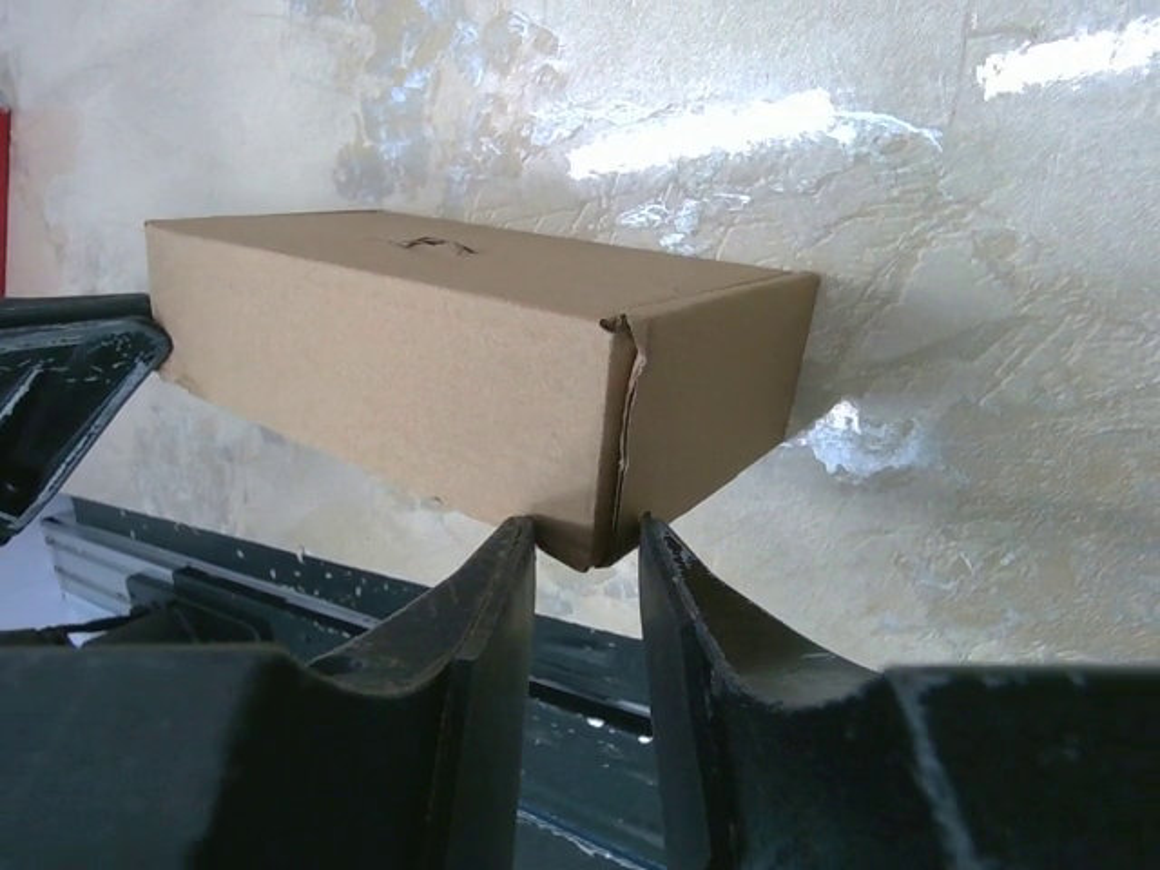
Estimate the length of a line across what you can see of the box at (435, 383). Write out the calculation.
Physical size ≈ 19.0 cm
Endpoints: (174, 345), (783, 434)
Size in the image = √((783 - 174)² + (434 - 345)²) = 615 px
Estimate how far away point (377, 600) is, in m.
0.368
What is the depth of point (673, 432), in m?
0.147
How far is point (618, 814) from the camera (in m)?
0.290
